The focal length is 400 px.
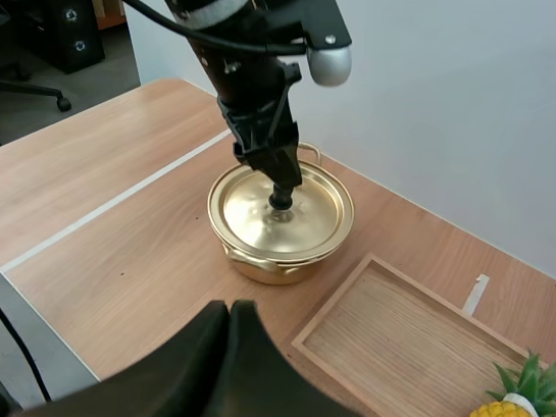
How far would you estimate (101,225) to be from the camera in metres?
0.516

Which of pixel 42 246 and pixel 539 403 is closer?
pixel 539 403

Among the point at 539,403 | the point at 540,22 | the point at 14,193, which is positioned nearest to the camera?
the point at 539,403

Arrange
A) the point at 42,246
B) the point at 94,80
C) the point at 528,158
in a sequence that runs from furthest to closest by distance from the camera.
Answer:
the point at 94,80 > the point at 42,246 > the point at 528,158

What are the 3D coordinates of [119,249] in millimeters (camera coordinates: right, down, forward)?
(-197, 51, 492)

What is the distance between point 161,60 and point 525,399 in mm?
798

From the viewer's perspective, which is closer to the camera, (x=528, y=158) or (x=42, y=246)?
(x=528, y=158)

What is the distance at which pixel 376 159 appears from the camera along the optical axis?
0.593m

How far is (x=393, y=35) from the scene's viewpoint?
472mm

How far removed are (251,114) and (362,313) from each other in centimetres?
26.2

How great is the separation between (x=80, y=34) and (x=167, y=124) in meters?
1.594

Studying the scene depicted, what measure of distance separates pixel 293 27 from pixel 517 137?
32.2cm

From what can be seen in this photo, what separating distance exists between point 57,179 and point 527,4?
0.610m

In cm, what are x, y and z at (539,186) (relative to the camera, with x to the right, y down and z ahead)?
(30.7, -2.6, 46.1)

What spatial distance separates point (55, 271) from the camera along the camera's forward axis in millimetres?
463

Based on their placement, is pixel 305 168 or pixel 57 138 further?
pixel 57 138

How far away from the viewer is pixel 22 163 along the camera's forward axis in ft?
1.926

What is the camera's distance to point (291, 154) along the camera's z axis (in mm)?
362

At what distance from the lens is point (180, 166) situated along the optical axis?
61.0cm

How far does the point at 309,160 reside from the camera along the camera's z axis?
2.115 feet

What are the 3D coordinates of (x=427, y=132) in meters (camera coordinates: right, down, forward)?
(0.196, -0.100, 0.515)

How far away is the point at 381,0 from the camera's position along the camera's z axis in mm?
458

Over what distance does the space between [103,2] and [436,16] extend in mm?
2103
